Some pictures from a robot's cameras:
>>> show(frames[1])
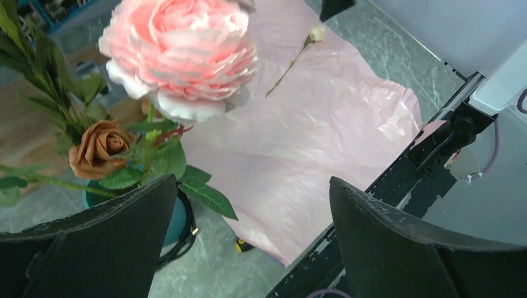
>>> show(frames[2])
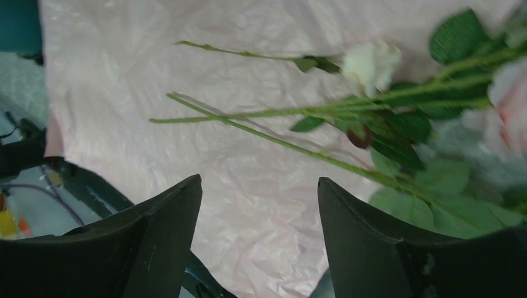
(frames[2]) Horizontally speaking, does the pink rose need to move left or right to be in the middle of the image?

Left.

